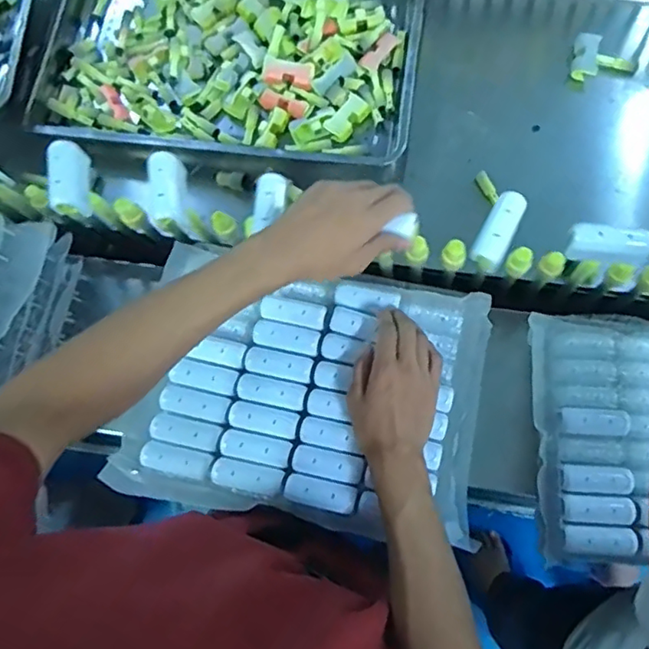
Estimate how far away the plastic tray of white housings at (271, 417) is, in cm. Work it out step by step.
Opposite edges: (112, 422), (477, 419)
Physical size ~ 41.4 cm
Apparent size = sqrt((477 - 112)**2 + (422 - 419)**2) = 365 px
Focal length ~ 580 px
Distance from the camera = focal length * physical size / apparent size = 580 * 41.4 / 365 = 65.8 cm
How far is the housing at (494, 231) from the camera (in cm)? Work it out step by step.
Opposite edges: (517, 192), (479, 267)
Physical size ~ 8.6 cm
Apparent size = sqrt((517 - 479)**2 + (267 - 192)**2) = 84 px
Distance from the camera = focal length * physical size / apparent size = 580 * 8.6 / 84 = 59.4 cm
